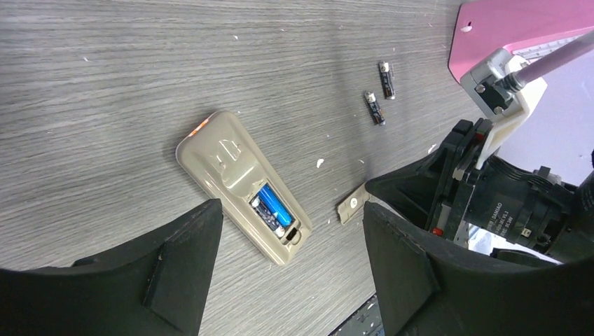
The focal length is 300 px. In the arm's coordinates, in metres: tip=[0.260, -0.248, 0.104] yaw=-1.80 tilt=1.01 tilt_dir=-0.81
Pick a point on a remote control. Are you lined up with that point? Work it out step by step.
Remote control: pixel (242, 185)
Where the gripper would land if lowered vertically: (221, 189)
Offset right in the image ~ 0.014 m
Offset up in the image ~ 0.001 m
Image right, in the arm's axes = (cos(yaw), sin(yaw)) = (cos(-1.80), sin(-1.80)) = (-0.227, -0.974)
Image up, in the arm's axes = (-sin(yaw), cos(yaw)) = (0.974, -0.227)
Move = offset right * image right + offset up * image up = 0.014 * (-0.227, -0.974) + 0.001 * (0.974, -0.227) = (-0.002, -0.014) m
Target = tip + move = (0.260, -0.248) + (-0.002, -0.014) = (0.258, -0.262) m
Distance to move = sqrt((-0.002)**2 + (-0.014)**2) = 0.014 m
Lined up (within 0.02 m)? 0.014 < 0.02, so yes
